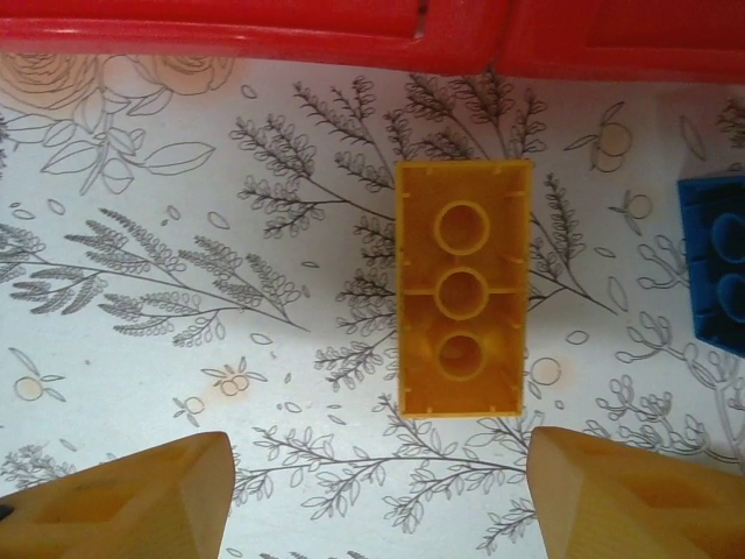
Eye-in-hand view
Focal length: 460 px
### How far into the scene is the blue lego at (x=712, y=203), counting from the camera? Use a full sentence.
The distance between the lens and the blue lego is 0.120 m.

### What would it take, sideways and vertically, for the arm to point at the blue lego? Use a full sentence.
The gripper is lined up with the blue lego once it moves 0.089 m to the right and 0.039 m up.

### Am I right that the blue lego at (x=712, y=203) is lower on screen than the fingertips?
No.

